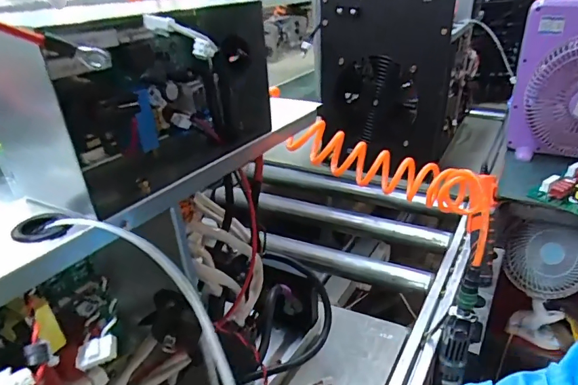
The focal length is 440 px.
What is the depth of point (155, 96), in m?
0.31
